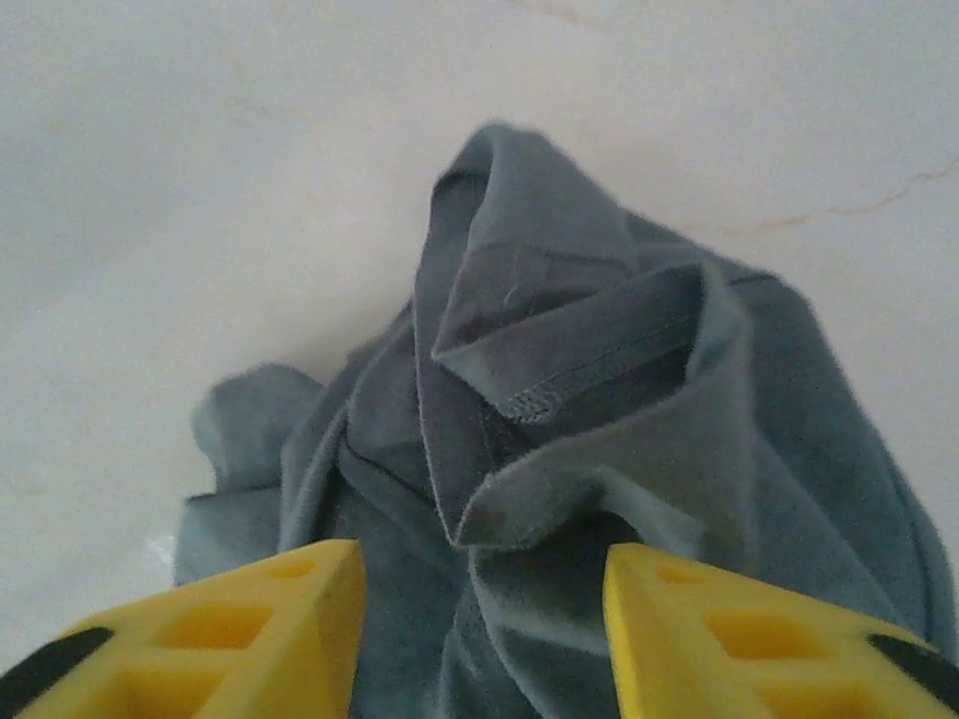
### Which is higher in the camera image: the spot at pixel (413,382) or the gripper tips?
The spot at pixel (413,382)

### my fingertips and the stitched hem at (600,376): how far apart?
Around 5.2 cm

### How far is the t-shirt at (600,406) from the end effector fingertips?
Around 4.8 cm

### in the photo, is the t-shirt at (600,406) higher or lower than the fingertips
Higher

